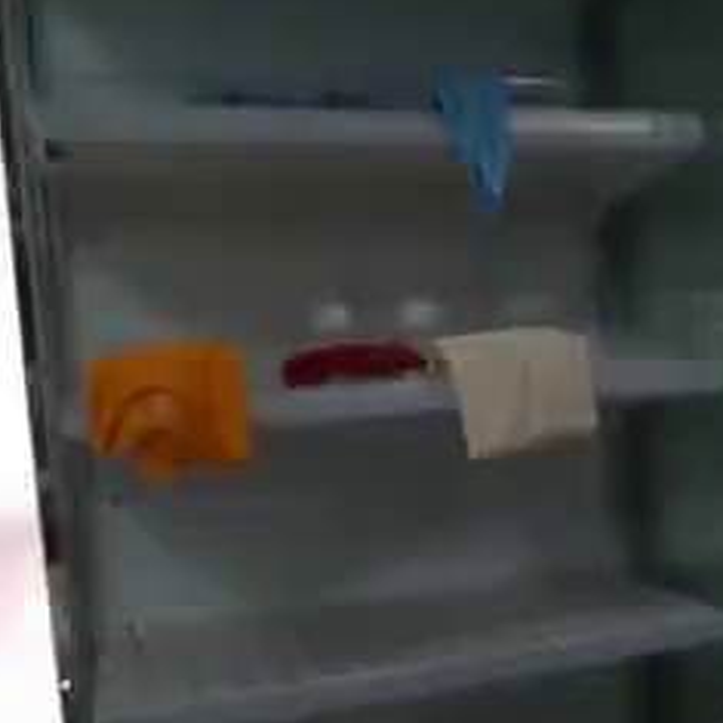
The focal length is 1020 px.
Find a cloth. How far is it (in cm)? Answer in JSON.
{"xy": [518, 370], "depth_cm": 132.5}
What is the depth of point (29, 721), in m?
1.697
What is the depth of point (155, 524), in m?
1.533
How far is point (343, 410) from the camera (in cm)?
125.9
